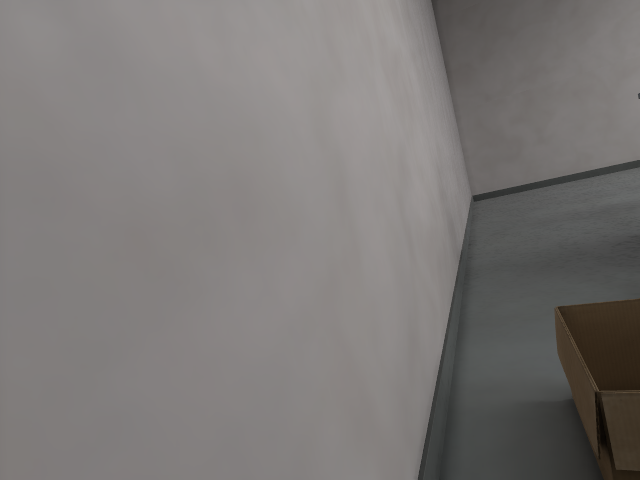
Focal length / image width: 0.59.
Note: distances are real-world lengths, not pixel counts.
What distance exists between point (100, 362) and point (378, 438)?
476mm

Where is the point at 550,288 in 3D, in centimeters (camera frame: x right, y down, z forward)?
(100.6, 21.2, 167.4)

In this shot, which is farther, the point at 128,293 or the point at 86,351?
the point at 128,293

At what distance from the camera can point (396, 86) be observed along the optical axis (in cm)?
131.1

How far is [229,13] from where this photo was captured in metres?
0.41

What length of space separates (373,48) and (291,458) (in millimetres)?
1044

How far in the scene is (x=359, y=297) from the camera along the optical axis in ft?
2.01

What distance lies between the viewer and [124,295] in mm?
239

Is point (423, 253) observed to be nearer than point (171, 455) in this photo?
No

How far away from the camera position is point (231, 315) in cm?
32.6

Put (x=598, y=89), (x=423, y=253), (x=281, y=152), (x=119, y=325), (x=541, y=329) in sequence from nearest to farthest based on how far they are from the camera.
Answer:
1. (x=119, y=325)
2. (x=281, y=152)
3. (x=423, y=253)
4. (x=541, y=329)
5. (x=598, y=89)

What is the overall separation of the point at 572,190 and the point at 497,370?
3.87 metres

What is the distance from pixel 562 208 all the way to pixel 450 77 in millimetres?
2716

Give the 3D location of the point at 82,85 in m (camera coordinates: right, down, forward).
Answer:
(-0.148, -0.096, 0.239)

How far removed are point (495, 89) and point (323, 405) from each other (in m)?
5.59

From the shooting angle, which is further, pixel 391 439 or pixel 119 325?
pixel 391 439

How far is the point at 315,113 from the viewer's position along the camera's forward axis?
0.59 m

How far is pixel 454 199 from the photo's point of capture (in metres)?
2.64

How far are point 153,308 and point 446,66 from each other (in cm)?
580.5

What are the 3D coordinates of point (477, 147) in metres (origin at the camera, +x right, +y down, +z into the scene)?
(2.166, -1.272, 5.274)

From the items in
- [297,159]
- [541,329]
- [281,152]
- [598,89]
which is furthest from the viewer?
[598,89]

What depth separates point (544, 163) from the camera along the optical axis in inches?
197.42

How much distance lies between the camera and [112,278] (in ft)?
0.77
